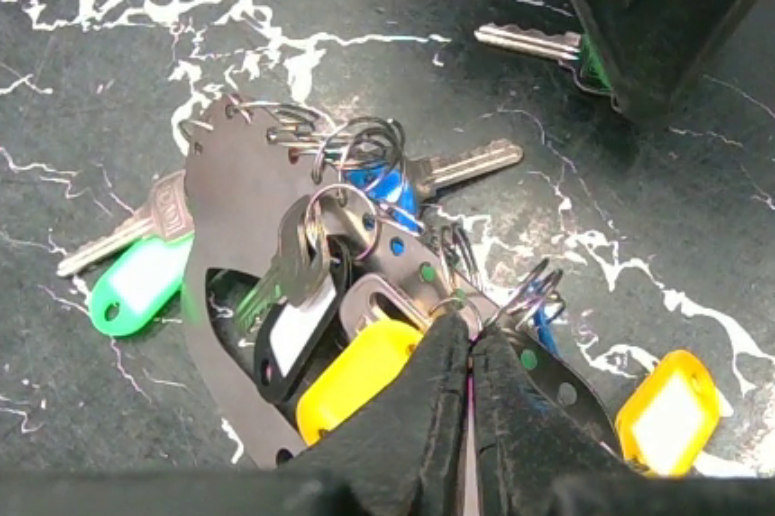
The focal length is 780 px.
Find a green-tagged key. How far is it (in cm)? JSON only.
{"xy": [143, 278], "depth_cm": 22.2}
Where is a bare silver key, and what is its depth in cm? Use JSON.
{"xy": [163, 219], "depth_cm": 22.7}
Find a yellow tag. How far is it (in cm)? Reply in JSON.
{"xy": [359, 374], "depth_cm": 16.8}
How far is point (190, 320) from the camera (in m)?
0.209
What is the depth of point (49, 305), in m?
0.230
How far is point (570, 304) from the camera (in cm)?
21.8
